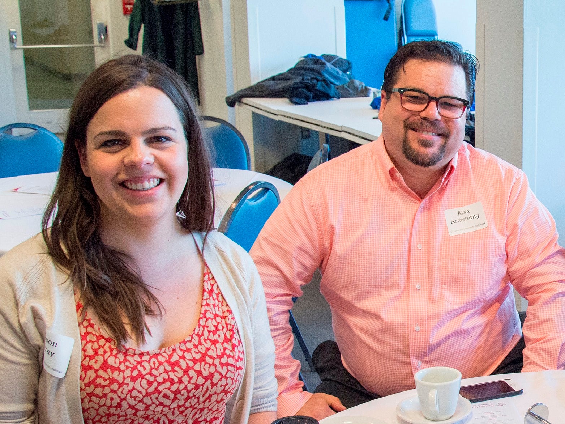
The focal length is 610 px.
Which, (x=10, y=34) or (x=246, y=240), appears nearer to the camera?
(x=246, y=240)

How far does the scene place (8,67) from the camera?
21.4 feet

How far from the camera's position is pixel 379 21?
22.1ft

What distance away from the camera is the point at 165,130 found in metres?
1.16

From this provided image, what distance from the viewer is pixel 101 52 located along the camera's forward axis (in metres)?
6.94

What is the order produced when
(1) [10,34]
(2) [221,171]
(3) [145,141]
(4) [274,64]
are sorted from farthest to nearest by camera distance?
(1) [10,34]
(4) [274,64]
(2) [221,171]
(3) [145,141]

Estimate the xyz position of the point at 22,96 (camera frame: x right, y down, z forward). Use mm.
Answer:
(-2854, -1266, 6733)

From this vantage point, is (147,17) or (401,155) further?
(147,17)

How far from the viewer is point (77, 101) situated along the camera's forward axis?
1.15m

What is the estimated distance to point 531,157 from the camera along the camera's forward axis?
8.62ft

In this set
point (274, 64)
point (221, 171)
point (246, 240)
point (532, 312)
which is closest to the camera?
point (532, 312)

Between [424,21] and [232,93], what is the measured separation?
249 cm

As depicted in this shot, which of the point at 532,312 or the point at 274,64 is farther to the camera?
the point at 274,64

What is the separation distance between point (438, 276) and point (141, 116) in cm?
86

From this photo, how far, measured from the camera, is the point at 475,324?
1.57 m

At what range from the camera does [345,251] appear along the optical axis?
5.26 feet

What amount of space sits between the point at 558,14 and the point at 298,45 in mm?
3187

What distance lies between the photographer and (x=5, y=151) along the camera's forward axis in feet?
10.9

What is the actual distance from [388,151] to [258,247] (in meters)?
0.44

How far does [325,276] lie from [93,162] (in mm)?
756

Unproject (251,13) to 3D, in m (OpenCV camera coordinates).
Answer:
(-0.26, -1.68, 5.22)

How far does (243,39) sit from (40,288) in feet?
15.1

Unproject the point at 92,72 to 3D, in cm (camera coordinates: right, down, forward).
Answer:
(-38, -28, 121)
